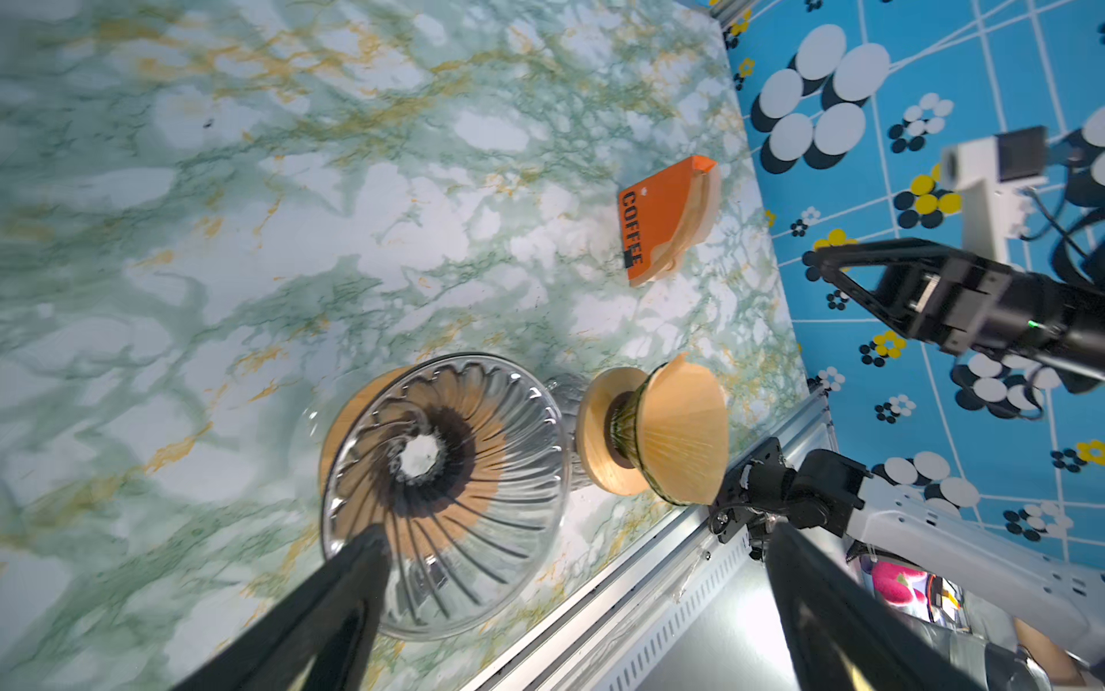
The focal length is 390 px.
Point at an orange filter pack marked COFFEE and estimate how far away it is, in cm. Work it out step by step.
Position in the image: (669, 207)
Opposite edges: (650, 177), (685, 250)
Apparent size = √((685 − 650)² + (250 − 177)²) = 81 px
Actual size ≈ 9.3 cm
Distance = focal length × actual size / apparent size = 390 × 9.3 / 81 = 44.8 cm
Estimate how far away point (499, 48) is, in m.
0.44
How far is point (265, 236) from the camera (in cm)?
28.8
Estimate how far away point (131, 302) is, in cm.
24.4
